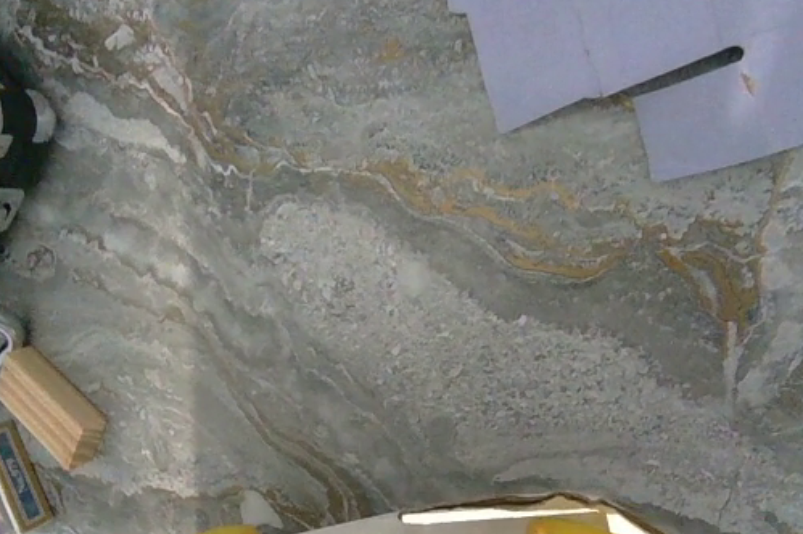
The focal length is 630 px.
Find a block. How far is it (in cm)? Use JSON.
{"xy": [47, 402], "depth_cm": 29.6}
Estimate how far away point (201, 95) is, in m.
0.241
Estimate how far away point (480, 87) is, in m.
0.193
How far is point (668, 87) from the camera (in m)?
0.168
